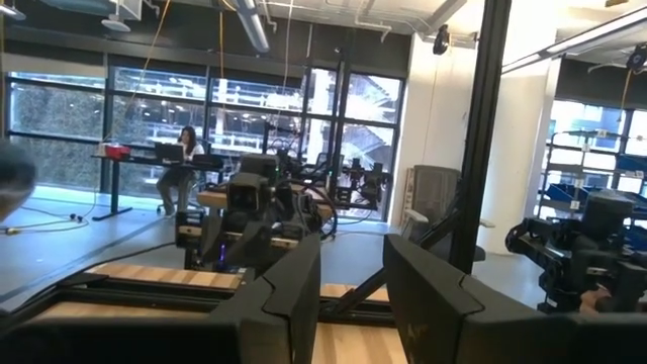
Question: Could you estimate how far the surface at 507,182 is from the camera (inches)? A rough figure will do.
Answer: 151

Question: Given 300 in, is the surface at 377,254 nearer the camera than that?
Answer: Yes

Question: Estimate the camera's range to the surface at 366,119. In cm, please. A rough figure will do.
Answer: 451

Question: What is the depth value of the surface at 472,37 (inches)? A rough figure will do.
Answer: 160

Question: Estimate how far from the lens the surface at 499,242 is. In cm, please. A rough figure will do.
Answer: 388

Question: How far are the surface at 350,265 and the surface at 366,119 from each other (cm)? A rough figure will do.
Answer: 213

